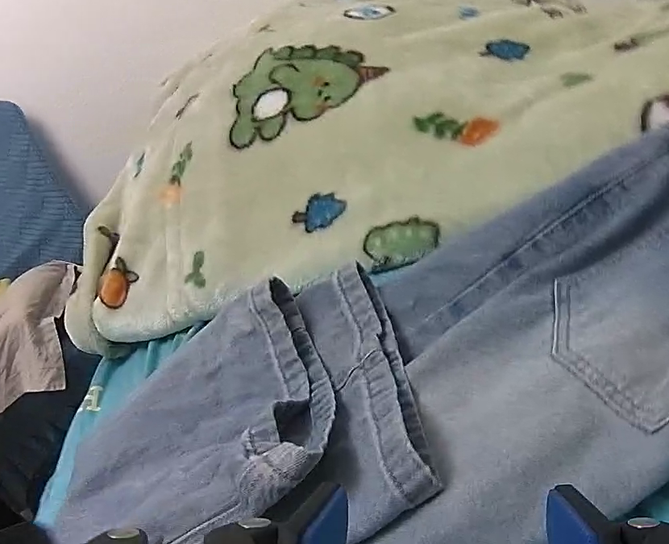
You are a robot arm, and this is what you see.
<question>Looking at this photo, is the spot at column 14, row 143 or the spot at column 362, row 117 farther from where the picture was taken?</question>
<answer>spot at column 14, row 143</answer>
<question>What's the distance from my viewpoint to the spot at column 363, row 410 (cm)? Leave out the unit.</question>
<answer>33</answer>
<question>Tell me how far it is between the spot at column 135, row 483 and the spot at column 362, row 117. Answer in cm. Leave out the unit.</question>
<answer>41</answer>
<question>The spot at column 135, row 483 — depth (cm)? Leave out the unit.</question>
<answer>36</answer>
